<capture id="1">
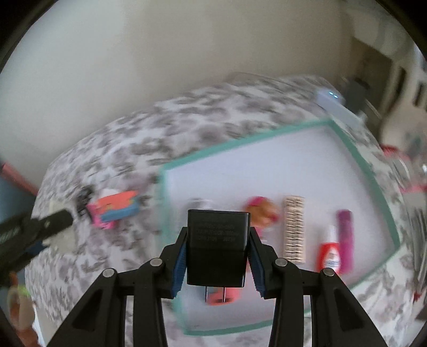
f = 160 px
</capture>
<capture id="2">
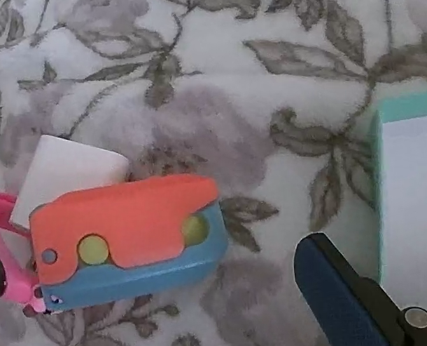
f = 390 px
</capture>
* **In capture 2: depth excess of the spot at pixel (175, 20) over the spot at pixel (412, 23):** 3.6 cm
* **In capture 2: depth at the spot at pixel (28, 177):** 15.1 cm
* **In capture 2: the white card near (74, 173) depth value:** 15.1 cm
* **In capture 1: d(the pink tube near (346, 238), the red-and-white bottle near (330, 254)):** 3.7 cm
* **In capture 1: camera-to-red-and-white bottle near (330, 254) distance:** 13.7 cm
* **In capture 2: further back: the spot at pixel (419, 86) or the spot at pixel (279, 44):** the spot at pixel (279, 44)
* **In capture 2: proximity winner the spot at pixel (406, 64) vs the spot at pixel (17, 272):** the spot at pixel (17, 272)
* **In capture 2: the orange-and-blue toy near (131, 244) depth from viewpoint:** 13.2 cm
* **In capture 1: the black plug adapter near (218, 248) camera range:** 9.7 cm
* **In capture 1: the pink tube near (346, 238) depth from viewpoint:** 14.7 cm
